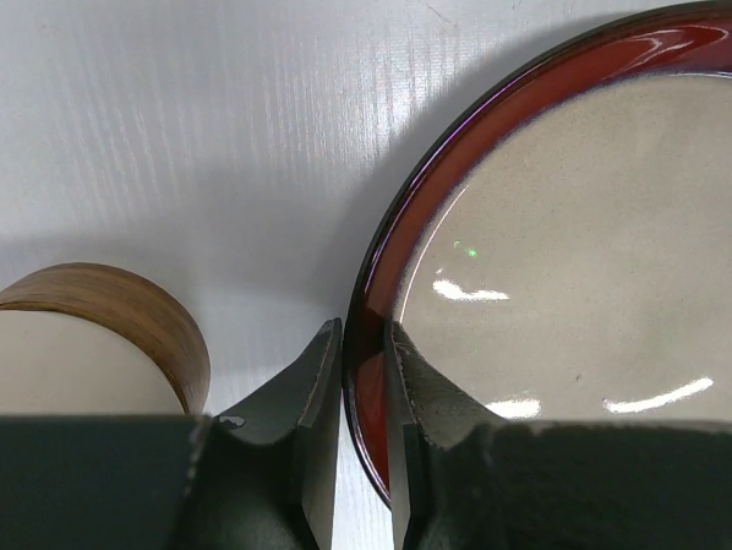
Q1. What's the 3D distance point (597, 91) to point (418, 532)? (Unit: cm) A rough figure will do. Digits only.
A1. 13

Q2. What's the 3D distance point (99, 217) to point (218, 189)? (Unit: cm) A rough figure will do. Digits only.
A2. 4

Q3. What's the 3D distance point (77, 355) to point (47, 36)? (Unit: cm) A rough figure will do. Digits only.
A3. 8

Q4. Which is more close to camera, point (47, 36) or point (77, 355)?
A4. point (77, 355)

Q5. I need to know: is point (597, 91) nearer the camera than point (418, 532) is? Return a boolean.
A5. false

